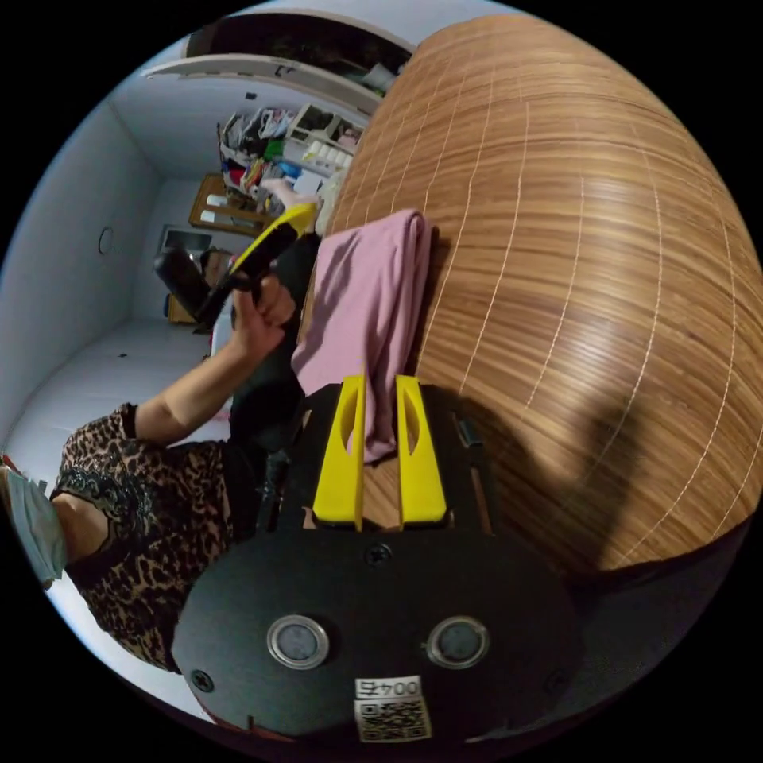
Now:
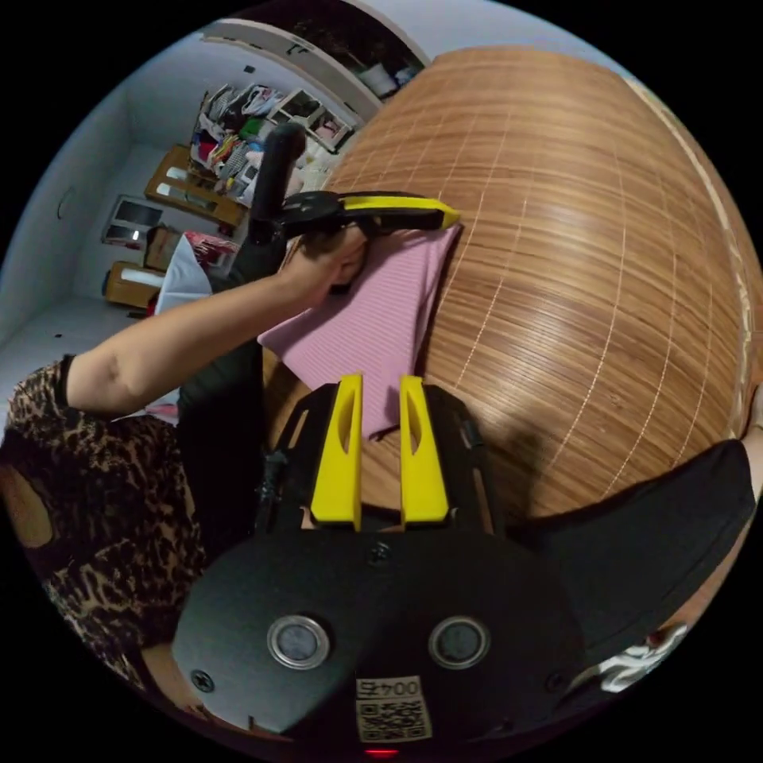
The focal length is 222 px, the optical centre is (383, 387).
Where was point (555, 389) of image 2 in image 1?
[561, 440]
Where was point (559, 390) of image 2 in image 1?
[565, 441]
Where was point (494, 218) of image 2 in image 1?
[486, 210]
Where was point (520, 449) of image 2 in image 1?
[511, 505]
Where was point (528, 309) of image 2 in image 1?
[530, 328]
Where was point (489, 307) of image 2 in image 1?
[482, 329]
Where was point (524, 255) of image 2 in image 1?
[524, 252]
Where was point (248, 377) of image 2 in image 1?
[287, 396]
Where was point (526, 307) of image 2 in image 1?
[527, 325]
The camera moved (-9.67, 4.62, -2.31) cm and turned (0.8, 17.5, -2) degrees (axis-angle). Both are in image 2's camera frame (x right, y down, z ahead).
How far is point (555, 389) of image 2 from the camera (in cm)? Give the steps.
Match in image 1: (561, 440)
Lens distortion: too large to triangulate
Estimated depth ≈ 20.0 cm
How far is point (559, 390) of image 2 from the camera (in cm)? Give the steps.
Match in image 1: (565, 441)
Lens distortion: too large to triangulate
Estimated depth ≈ 19.8 cm
